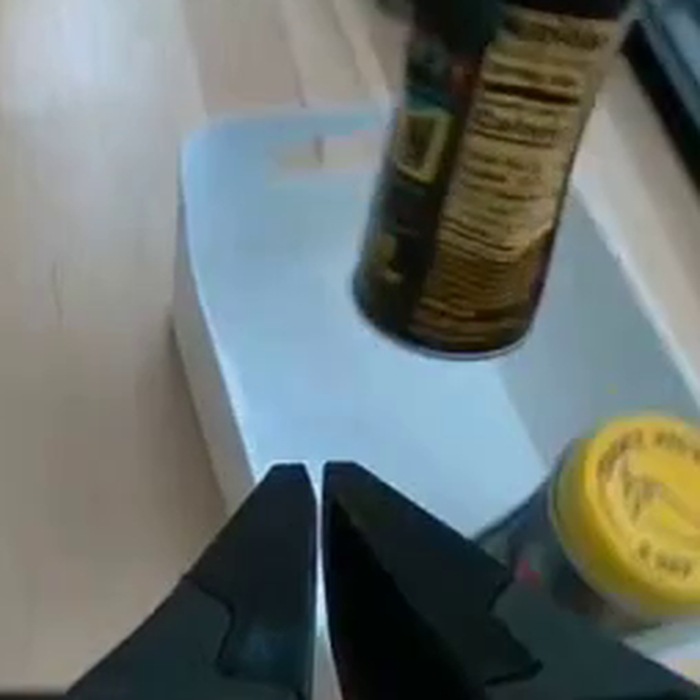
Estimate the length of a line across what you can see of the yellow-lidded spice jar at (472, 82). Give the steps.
Physical size ~ 3.8 cm
Edges: (410, 57), (583, 129)
Apparent size = sqrt((583 - 410)**2 + (129 - 57)**2) = 187 px
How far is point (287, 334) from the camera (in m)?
0.348
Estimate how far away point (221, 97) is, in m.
0.414
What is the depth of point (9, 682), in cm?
27.1
